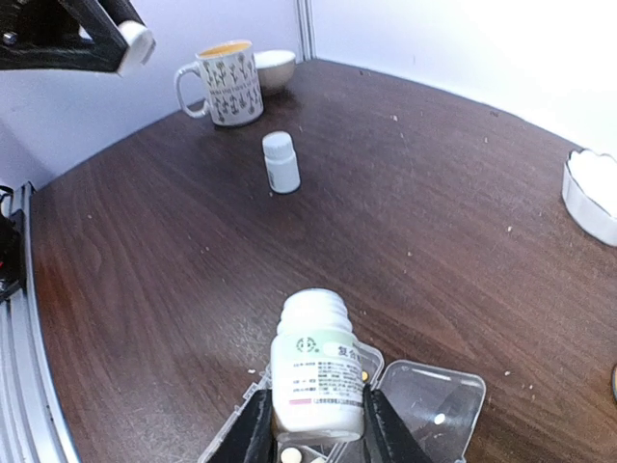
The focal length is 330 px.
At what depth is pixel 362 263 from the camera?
27.3 centimetres

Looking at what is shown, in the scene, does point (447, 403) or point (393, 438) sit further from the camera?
point (447, 403)

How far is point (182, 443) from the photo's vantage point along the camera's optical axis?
0.173m

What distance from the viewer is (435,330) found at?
0.222 m

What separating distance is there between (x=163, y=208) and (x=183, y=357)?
193mm

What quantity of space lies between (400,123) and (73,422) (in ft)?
1.687

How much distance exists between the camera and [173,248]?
0.305m

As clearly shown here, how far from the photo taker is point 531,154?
0.378 metres

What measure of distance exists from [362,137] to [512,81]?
1.024 ft

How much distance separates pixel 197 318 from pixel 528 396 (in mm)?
258

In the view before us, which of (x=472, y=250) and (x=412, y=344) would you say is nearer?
(x=412, y=344)

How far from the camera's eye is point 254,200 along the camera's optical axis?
34.7 centimetres

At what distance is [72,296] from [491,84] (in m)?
0.694

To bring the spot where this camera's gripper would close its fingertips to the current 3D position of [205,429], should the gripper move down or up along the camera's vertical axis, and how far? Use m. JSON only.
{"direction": "down", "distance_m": 0.078}

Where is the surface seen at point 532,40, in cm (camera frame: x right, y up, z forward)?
(35.8, 30.6, 38.8)

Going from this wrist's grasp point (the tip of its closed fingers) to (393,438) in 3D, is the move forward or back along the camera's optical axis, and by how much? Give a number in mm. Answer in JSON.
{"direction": "back", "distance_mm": 28}

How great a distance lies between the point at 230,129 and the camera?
48.1cm

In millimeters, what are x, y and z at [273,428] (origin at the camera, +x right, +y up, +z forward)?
(-11, -53, 76)

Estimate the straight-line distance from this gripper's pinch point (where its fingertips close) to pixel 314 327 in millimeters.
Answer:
26

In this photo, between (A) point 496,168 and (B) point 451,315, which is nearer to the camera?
(B) point 451,315

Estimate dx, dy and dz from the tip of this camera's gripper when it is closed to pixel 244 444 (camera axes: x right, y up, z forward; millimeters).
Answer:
(-17, 5, -29)

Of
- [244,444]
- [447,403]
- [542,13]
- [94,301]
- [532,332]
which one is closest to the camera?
[244,444]

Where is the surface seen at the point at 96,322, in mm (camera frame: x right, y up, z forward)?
(-196, -85, 244)

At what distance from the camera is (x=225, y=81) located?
1.393ft

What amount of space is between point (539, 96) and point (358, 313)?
1.618 feet

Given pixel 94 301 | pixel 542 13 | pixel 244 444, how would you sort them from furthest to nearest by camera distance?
pixel 542 13
pixel 94 301
pixel 244 444

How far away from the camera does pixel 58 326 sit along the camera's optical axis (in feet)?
0.788
